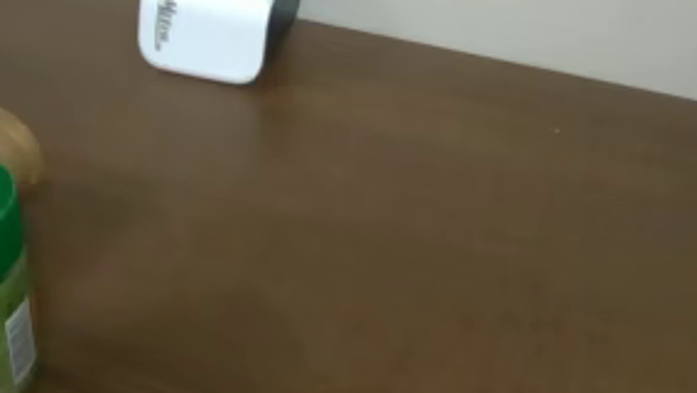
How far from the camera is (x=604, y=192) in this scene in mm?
474

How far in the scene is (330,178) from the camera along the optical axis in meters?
0.461

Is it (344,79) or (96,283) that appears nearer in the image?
(96,283)

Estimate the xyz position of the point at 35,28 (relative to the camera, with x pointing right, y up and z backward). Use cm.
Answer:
(-23.2, 12.5, -58.5)

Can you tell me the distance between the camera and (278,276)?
15.16 inches

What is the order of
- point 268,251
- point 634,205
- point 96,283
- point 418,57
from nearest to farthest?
point 96,283 < point 268,251 < point 634,205 < point 418,57

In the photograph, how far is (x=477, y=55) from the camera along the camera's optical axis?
628 millimetres

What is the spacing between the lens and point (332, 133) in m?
0.501

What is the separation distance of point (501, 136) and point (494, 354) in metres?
0.198

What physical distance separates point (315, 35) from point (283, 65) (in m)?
0.065

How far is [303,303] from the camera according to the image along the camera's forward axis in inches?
14.65

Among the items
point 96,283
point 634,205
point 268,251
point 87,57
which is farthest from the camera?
point 87,57

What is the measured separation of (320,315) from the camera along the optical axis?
365 mm

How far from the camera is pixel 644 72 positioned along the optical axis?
1.957 ft

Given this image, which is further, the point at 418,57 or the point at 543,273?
the point at 418,57

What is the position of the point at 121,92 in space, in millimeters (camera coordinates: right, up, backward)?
(-148, 69, -520)

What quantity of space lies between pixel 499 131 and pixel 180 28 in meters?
0.224

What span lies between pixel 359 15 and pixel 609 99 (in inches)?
8.16

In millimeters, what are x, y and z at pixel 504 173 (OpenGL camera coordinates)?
(94, 15, -482)

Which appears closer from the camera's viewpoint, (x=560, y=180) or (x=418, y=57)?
(x=560, y=180)

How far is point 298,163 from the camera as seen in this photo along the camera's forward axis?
470 mm

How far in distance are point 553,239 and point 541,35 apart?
0.754 ft

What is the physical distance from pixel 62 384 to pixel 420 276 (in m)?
0.168
